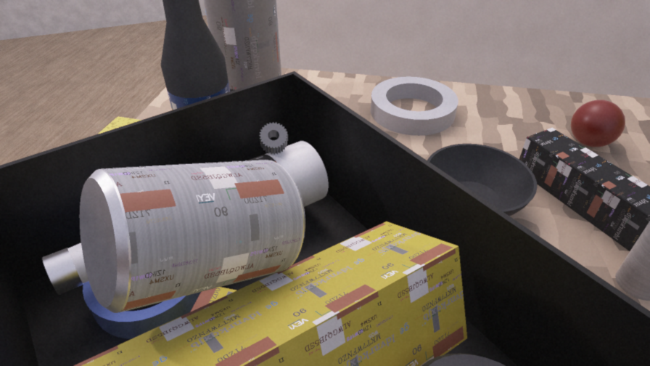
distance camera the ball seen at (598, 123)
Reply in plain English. That's 52 cm.
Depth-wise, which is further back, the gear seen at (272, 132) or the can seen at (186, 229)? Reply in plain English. The gear is the more distant one.
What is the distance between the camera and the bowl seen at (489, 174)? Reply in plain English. Around 50 cm.
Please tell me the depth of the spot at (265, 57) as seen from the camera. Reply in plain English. Looks like 57 cm.
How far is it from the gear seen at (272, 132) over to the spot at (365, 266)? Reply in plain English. Roughly 17 cm.
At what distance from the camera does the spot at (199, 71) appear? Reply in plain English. Close to 41 cm.
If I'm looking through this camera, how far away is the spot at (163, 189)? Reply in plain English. The spot at (163, 189) sits about 22 cm away.
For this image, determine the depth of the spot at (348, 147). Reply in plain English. Around 42 cm.
